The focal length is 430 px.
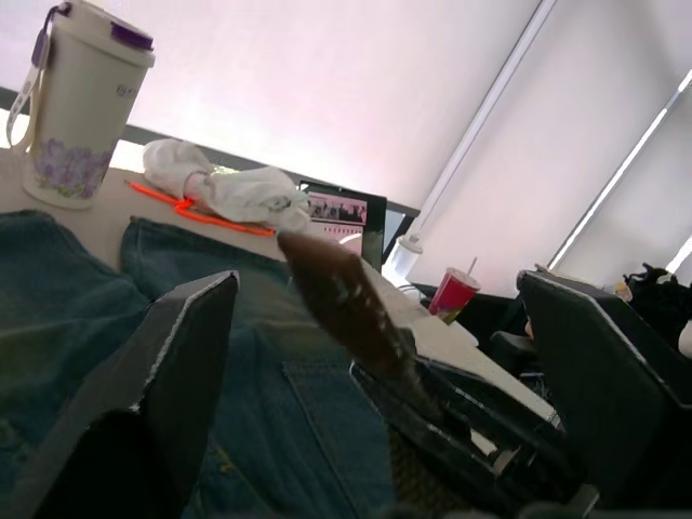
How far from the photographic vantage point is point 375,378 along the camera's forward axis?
0.469 ft

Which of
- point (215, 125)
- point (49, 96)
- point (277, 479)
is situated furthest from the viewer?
point (215, 125)

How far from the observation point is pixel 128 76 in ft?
1.308

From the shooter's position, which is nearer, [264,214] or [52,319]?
[52,319]

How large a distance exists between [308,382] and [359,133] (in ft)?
2.897

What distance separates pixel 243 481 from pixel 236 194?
1.435ft

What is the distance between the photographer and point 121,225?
0.447m

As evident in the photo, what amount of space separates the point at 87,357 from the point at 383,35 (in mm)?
1000

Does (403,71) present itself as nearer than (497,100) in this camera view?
Yes

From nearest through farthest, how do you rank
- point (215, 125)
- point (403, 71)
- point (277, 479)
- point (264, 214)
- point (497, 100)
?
1. point (277, 479)
2. point (264, 214)
3. point (215, 125)
4. point (403, 71)
5. point (497, 100)

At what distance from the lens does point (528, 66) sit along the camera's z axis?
138.1 cm

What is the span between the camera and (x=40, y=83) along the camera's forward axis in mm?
379

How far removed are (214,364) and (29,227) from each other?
1.213ft

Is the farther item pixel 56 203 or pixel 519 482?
pixel 56 203

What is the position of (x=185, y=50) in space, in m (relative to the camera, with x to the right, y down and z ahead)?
(-0.279, -0.364, 0.732)

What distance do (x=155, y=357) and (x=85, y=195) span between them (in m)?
0.444

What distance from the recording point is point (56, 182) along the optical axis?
0.407 meters

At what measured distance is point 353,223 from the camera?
3.404 feet

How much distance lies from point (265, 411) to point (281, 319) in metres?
0.128

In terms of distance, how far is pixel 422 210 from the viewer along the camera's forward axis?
1.482 metres

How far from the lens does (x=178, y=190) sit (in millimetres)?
570

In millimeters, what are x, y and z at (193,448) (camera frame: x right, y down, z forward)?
(-26, 32, 72)

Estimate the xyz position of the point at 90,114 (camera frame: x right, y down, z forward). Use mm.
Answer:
(-239, -137, 394)
